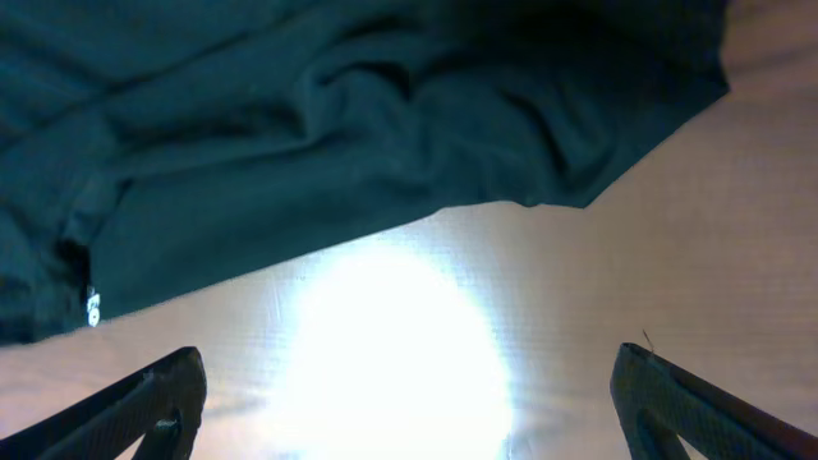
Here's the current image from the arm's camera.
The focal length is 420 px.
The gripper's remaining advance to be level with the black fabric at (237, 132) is 162 mm.
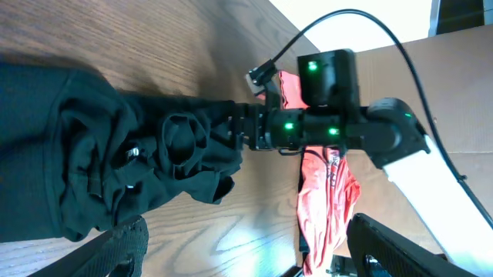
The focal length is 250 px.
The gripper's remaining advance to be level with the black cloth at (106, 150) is 161 mm.
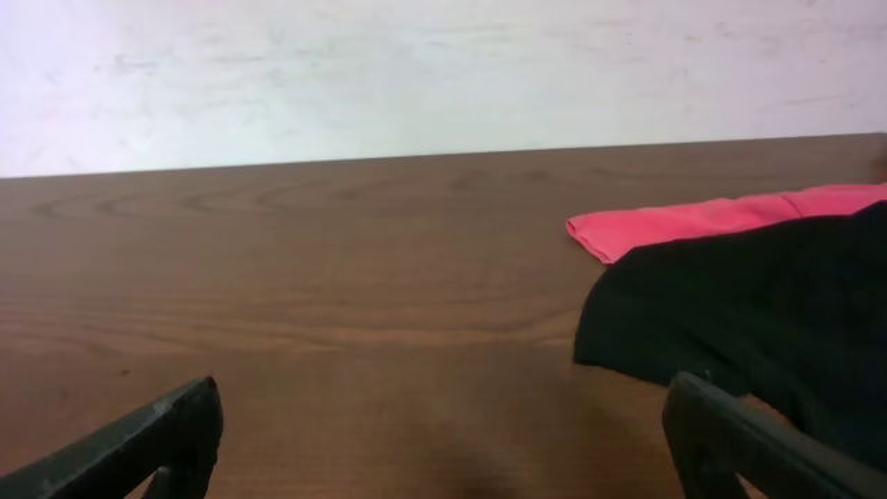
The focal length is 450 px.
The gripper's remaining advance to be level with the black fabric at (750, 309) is 199 mm.
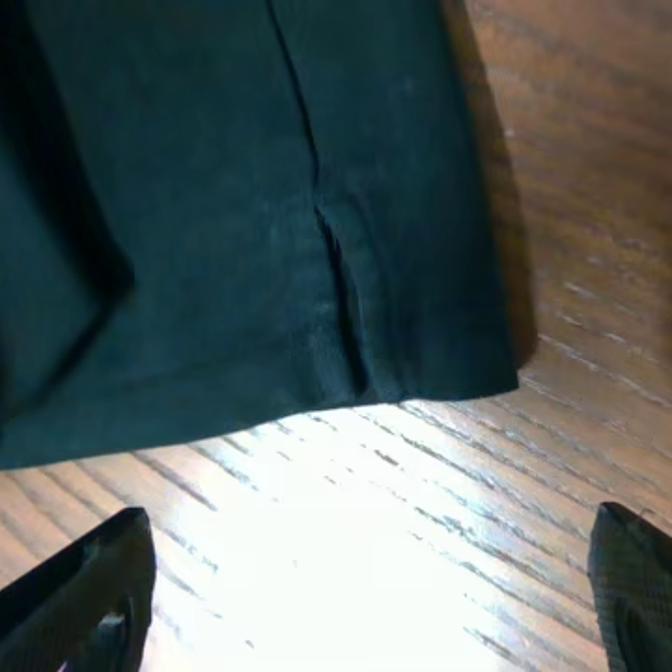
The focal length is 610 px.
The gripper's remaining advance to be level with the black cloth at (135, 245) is 80 mm.
